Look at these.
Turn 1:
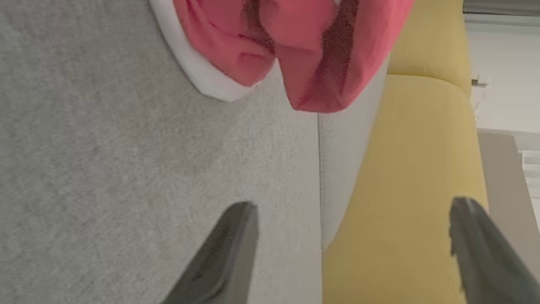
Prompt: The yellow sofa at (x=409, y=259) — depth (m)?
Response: 0.89

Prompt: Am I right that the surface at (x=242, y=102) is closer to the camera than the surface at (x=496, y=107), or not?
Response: Yes.

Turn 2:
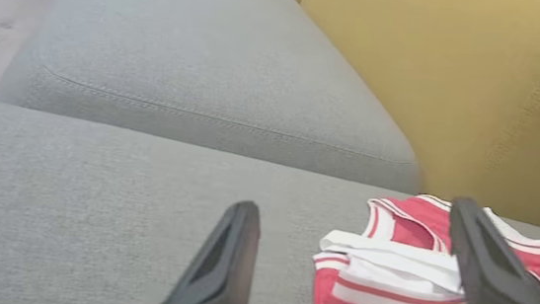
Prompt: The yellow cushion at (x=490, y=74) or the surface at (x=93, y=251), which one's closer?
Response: surface at (x=93, y=251)

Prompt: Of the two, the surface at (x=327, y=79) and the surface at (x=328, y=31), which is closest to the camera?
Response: surface at (x=327, y=79)

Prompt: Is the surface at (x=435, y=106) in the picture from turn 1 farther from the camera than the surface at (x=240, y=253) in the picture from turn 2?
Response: Yes.

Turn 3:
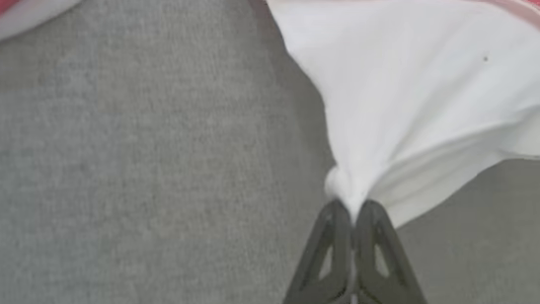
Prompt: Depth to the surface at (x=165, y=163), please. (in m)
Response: 0.17

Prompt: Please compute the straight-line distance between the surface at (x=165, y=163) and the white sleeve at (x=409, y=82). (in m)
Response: 0.09

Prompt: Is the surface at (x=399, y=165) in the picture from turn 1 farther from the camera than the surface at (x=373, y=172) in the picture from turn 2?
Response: Yes.

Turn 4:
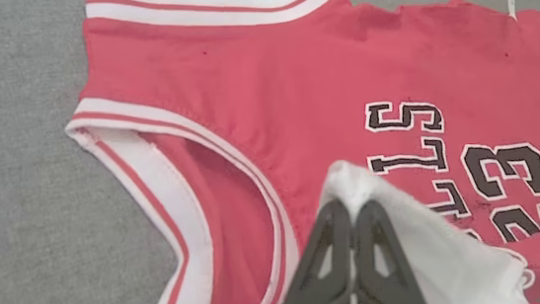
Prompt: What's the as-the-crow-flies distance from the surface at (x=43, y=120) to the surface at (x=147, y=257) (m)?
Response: 0.08

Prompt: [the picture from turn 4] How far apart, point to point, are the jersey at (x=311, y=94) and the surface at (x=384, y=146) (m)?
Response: 0.05

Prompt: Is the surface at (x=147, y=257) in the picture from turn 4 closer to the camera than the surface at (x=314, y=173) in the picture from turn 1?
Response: Yes.

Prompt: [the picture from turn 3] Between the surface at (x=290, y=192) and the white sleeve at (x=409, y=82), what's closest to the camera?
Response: white sleeve at (x=409, y=82)

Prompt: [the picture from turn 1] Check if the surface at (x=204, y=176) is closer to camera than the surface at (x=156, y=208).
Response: No.

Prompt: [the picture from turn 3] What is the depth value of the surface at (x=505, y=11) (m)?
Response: 0.19

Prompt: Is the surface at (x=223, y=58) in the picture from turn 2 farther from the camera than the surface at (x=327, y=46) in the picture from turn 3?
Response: Yes.

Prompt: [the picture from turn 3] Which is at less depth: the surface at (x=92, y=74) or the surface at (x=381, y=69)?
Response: surface at (x=381, y=69)

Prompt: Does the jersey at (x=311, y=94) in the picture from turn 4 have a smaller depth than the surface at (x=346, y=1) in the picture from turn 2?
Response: Yes.

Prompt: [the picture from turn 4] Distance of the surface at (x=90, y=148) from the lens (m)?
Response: 0.24

